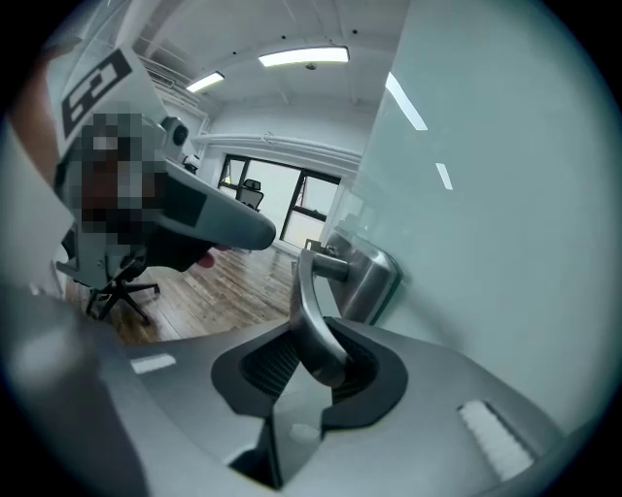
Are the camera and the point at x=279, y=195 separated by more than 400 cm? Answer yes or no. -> No.
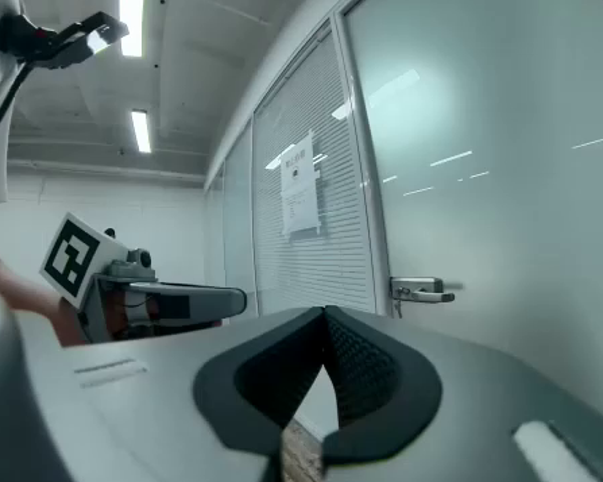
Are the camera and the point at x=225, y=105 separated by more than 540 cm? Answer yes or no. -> No.
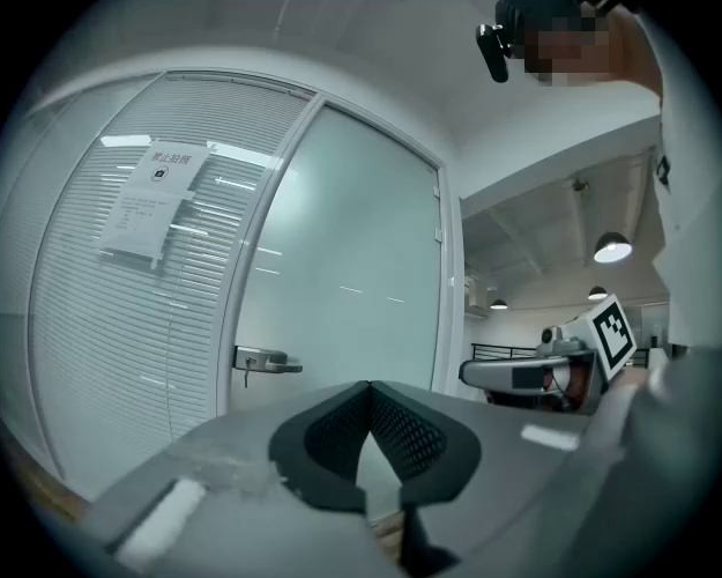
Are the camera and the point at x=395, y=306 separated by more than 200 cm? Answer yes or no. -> No.
